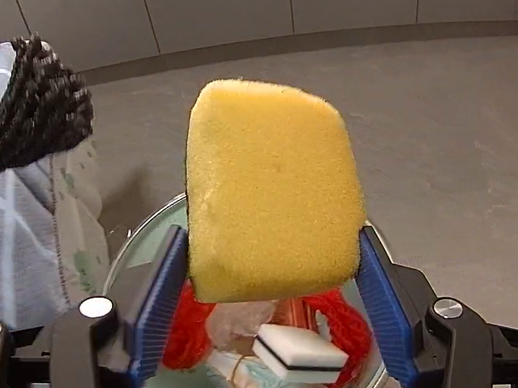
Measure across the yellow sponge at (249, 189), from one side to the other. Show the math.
Actual size ≈ 5.3 cm
Edges: (187, 192), (359, 185)
Apparent size = √((359 − 187)² + (192 − 185)²) = 172 px
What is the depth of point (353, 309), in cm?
30.4
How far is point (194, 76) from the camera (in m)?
1.186
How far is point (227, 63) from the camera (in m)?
1.219
